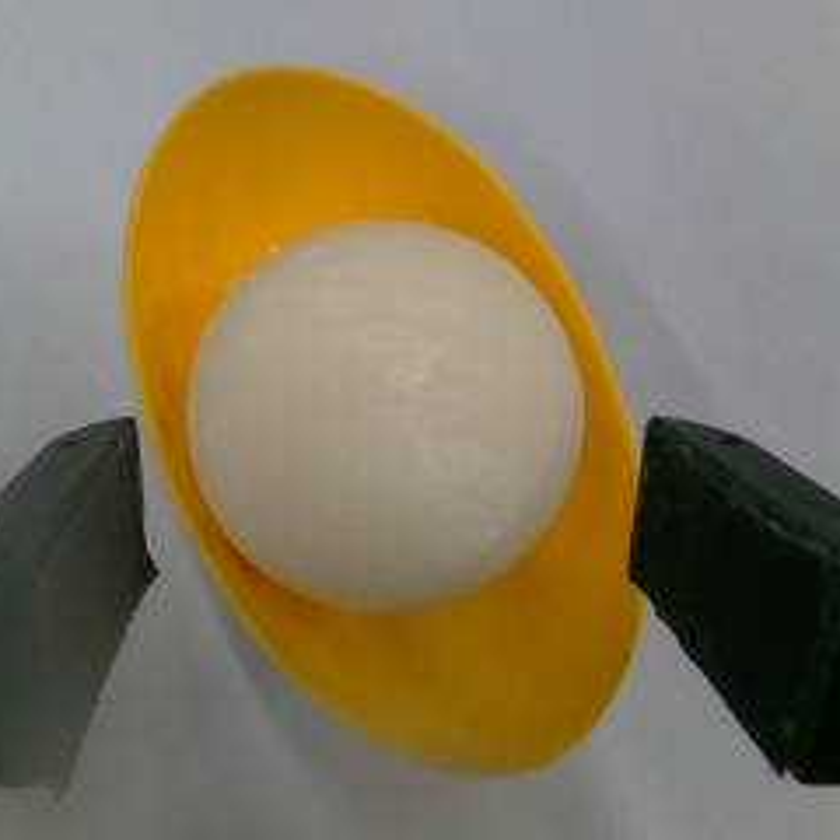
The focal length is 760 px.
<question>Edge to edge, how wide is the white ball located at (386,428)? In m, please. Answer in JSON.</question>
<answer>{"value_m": 0.065}</answer>
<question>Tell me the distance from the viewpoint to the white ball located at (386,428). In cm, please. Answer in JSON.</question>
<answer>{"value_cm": 11.7}</answer>
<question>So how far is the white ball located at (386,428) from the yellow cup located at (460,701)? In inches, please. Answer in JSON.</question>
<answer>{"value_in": 1.9}</answer>
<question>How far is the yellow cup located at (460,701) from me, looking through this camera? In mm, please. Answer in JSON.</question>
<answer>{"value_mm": 128}</answer>
